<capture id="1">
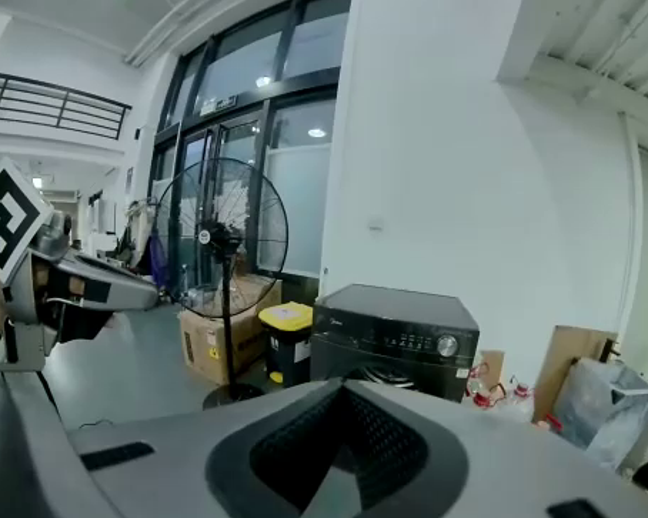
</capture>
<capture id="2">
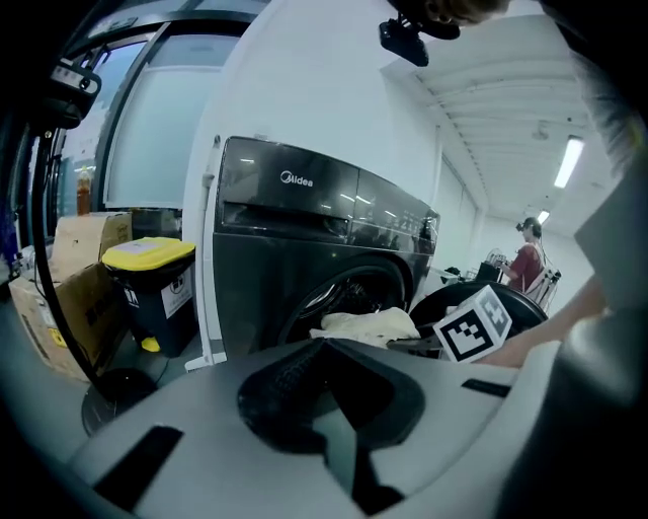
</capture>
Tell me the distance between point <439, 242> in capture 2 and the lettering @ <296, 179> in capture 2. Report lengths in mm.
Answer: 2962
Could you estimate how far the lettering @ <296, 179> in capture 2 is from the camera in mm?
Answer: 199
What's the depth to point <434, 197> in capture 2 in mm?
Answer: 1611
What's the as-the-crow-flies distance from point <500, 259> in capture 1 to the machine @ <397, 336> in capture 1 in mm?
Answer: 983
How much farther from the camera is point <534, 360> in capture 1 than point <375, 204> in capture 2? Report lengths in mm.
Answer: 708
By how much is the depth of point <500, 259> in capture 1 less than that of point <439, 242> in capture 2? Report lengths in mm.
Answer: 1207
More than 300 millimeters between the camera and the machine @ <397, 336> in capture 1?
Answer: yes
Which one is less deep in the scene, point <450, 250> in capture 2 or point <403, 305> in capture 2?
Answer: point <403, 305> in capture 2
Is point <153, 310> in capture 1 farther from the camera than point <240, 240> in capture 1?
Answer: yes
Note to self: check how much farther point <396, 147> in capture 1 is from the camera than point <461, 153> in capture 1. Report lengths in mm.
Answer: 181
